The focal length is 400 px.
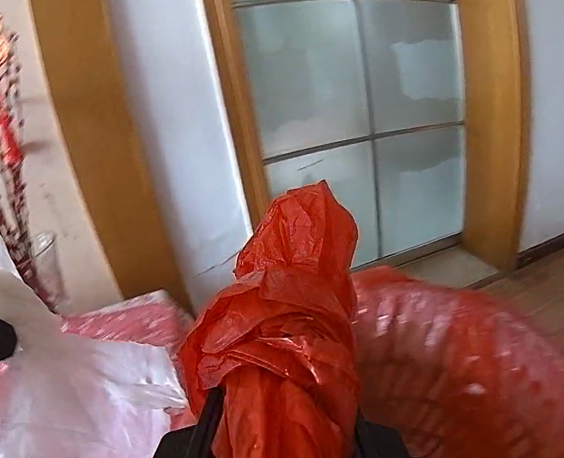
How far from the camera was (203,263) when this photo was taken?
3.239 ft

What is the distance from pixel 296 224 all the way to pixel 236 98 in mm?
774

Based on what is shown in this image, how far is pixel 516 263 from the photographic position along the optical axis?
57.08 inches

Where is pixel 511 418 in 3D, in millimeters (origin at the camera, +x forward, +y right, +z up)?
(264, 196, -151)

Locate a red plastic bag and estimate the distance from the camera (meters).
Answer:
(283, 368), 0.089 meters

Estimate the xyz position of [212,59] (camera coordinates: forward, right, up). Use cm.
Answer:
(81.7, -15.0, 38.3)

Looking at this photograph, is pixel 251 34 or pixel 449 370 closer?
pixel 449 370

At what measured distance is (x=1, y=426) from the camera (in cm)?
12.3

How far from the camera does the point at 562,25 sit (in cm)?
109.8

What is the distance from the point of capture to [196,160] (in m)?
0.893

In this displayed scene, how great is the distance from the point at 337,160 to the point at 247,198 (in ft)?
1.692

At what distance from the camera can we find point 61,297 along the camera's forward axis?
58.9 cm

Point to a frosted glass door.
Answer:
(347, 74)

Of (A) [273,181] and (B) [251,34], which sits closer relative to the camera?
(B) [251,34]

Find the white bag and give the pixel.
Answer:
[59, 394]

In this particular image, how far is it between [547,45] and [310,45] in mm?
884

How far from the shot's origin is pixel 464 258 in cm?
158.5

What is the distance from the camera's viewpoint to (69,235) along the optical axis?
840 mm

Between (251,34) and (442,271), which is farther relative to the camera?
(442,271)

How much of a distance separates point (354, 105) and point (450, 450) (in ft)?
3.813
